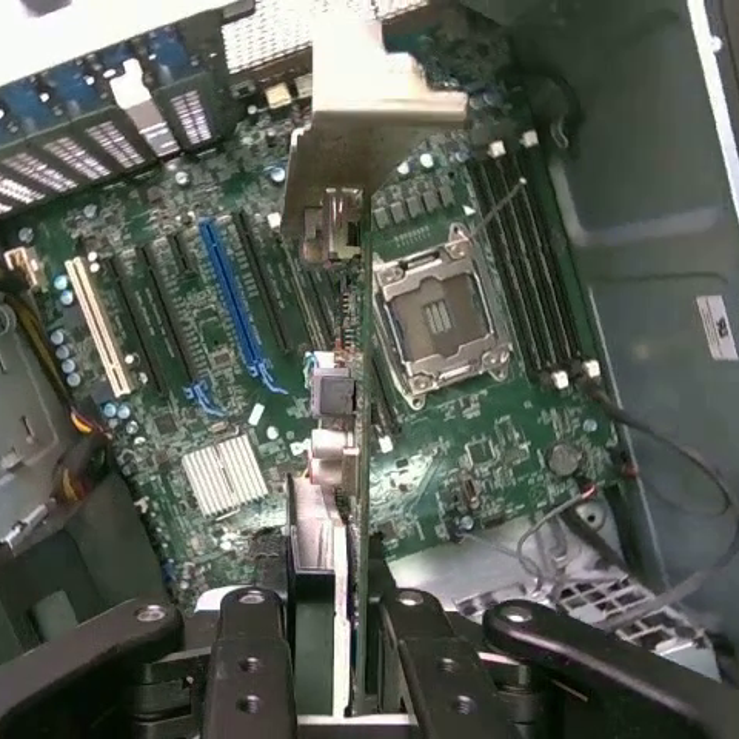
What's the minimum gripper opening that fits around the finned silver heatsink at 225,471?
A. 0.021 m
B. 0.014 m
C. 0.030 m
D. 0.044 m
D.
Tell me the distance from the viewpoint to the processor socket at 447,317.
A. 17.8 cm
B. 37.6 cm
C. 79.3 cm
B.
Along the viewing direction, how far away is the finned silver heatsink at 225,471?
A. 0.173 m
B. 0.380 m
B.
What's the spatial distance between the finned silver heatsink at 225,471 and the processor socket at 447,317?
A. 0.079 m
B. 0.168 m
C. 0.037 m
B.
